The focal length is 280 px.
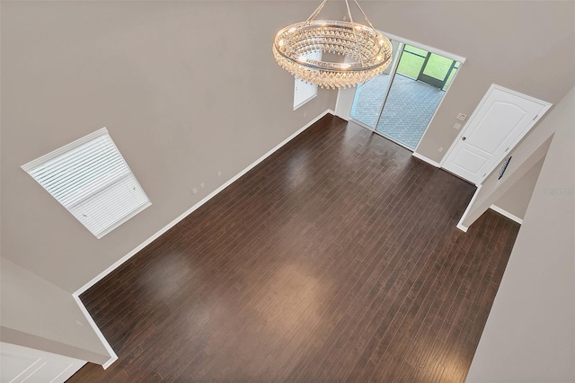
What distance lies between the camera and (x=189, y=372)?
3357 millimetres

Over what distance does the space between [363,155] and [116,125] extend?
14.8 ft

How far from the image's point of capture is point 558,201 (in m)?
1.77

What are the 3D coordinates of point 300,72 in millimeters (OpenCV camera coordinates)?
(79, -722, 1668)

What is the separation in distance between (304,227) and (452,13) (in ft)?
12.7

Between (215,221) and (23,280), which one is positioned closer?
(23,280)

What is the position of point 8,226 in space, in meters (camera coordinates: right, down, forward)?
(-2.67, 0.33, 2.63)

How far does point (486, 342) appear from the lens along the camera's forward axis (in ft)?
5.92

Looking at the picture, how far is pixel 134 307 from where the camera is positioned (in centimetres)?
378

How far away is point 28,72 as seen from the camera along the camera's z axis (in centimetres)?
217

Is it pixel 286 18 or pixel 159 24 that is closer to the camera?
pixel 159 24

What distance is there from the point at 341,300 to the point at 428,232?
2003 millimetres

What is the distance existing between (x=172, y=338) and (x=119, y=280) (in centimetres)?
121

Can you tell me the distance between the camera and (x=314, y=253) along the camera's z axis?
4426 millimetres

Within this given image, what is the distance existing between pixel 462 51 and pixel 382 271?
3585 mm

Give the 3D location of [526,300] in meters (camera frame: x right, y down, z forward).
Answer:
(1.23, 0.56, 1.42)

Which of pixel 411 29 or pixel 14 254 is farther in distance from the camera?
pixel 411 29

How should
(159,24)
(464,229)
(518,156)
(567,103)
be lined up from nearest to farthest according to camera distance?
(159,24), (567,103), (518,156), (464,229)

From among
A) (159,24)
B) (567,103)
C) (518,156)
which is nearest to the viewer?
(159,24)

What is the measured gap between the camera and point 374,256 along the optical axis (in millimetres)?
4434

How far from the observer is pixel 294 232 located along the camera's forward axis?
183 inches

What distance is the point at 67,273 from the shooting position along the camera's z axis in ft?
11.4

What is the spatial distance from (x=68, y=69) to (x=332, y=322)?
4.07 meters
